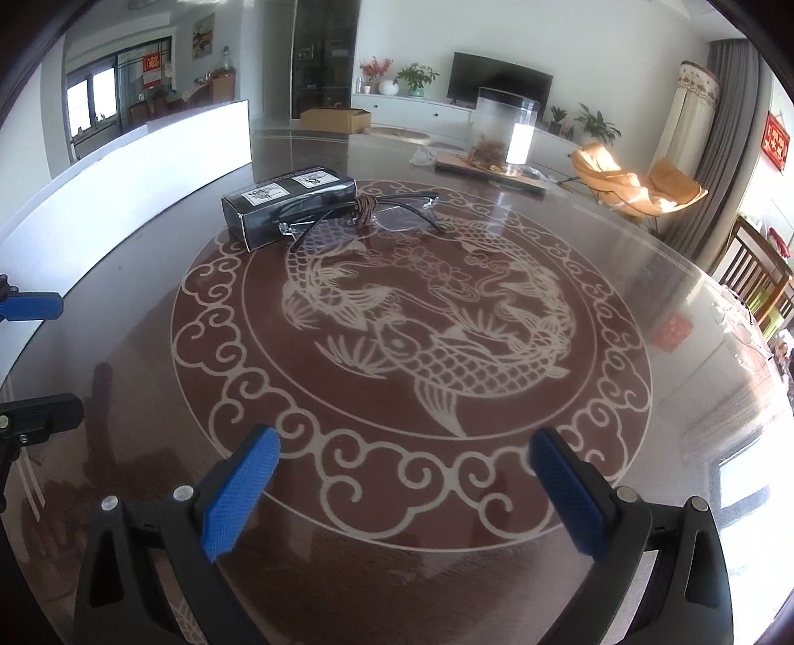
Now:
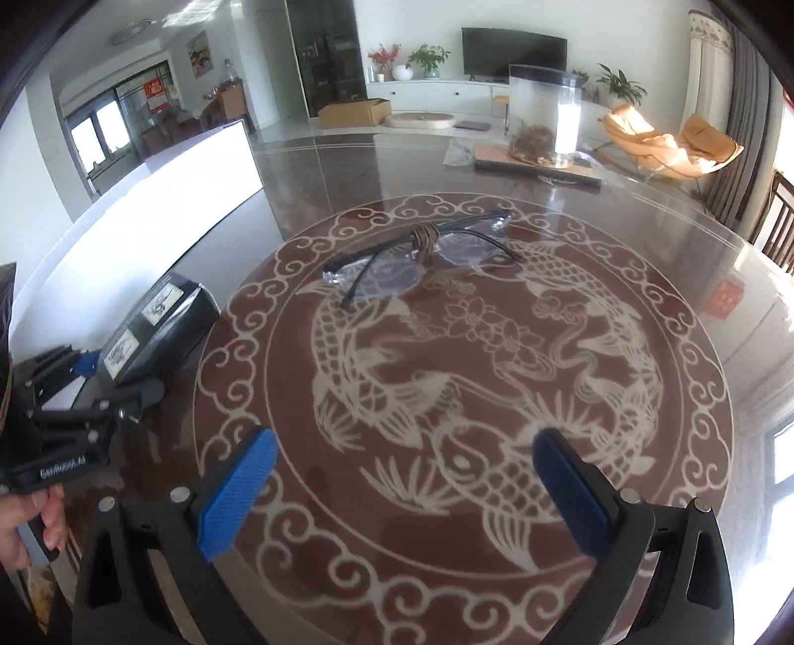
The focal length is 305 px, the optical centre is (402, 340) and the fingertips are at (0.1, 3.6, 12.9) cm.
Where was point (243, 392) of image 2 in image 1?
[223, 291]
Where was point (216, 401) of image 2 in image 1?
[196, 298]
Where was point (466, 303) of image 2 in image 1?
[411, 248]
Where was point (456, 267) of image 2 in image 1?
[408, 228]
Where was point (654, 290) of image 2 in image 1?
[574, 265]
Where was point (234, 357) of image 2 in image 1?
[217, 269]
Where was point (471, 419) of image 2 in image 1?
[408, 317]
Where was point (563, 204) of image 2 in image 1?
[510, 206]
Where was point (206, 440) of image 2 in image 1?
[183, 325]
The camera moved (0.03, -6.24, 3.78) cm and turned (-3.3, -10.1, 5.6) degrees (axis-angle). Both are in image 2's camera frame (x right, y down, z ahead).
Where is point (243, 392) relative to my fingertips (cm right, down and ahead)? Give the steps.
Same point in image 1: (223, 291)
Lens distortion: too large to triangulate
Depth ≈ 15.5 cm
Right of the camera ≈ -9.0 cm
Down from the camera ≈ 2.9 cm
Offset = (right, down, depth) − fingertips = (-9.0, 2.9, 15.5) − (0.1, 3.6, 12.9) = (-9.1, -0.7, 2.6) cm
Would the fingertips close on that exact spot? no
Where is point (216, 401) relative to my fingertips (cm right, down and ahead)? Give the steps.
Same point in image 1: (196, 298)
Lens distortion: too large to triangulate
Depth ≈ 15.3 cm
Right of the camera ≈ -10.9 cm
Down from the camera ≈ 3.6 cm
Offset = (right, down, depth) − fingertips = (-10.9, 3.6, 15.3) − (0.1, 3.6, 12.9) = (-11.0, 0.0, 2.4) cm
Would the fingertips close on that exact spot? no
